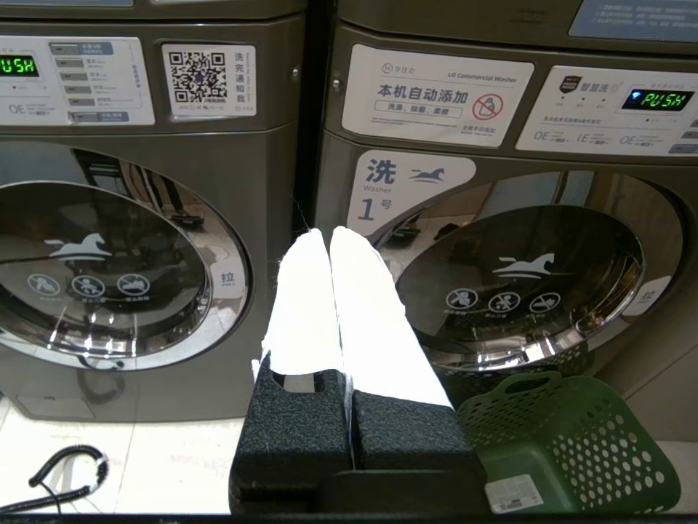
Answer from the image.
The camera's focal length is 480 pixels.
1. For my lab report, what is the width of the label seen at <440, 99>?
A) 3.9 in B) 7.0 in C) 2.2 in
A
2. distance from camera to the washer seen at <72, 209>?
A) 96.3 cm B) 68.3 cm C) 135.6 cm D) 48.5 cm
B
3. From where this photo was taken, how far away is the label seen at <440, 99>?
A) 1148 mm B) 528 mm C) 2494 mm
B
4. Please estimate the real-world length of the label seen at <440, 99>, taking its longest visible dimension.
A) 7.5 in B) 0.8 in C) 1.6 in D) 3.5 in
A
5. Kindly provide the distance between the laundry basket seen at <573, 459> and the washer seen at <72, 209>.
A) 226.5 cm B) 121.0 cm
B
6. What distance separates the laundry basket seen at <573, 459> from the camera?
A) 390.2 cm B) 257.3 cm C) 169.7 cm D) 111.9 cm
D
